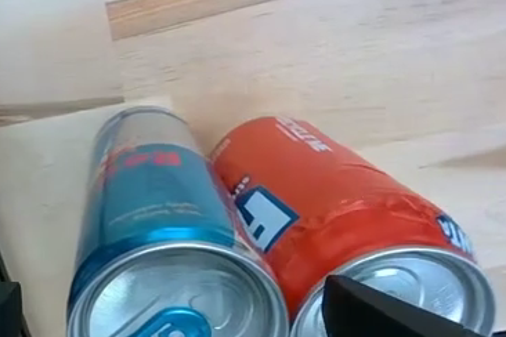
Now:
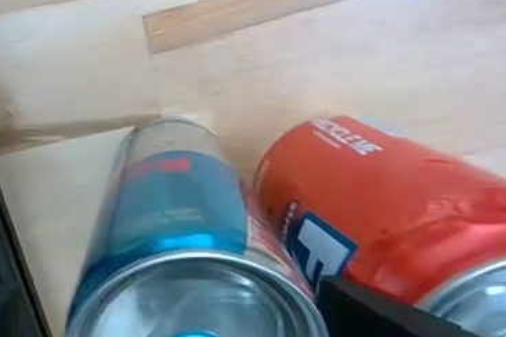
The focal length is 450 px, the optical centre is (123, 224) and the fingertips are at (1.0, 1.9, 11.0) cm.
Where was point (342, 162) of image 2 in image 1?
[297, 152]
